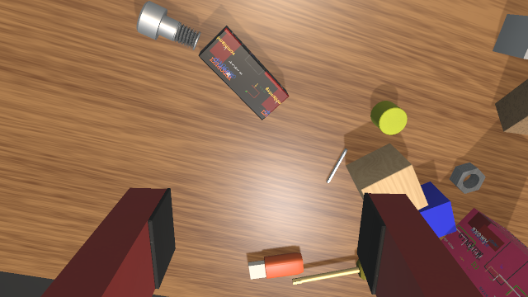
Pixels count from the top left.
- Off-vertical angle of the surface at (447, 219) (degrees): 90
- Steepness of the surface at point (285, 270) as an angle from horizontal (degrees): 0
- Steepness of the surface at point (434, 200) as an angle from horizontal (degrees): 90
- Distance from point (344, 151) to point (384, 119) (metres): 0.051
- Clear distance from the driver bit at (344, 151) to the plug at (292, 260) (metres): 0.089
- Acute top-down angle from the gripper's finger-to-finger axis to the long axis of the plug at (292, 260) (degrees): 7
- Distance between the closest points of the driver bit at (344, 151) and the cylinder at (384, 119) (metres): 0.034
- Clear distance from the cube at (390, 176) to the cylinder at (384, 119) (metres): 0.019
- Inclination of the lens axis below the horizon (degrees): 66
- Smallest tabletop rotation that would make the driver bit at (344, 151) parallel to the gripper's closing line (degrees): 67
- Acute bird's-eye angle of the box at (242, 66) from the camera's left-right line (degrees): 48
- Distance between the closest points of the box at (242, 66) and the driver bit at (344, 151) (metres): 0.082
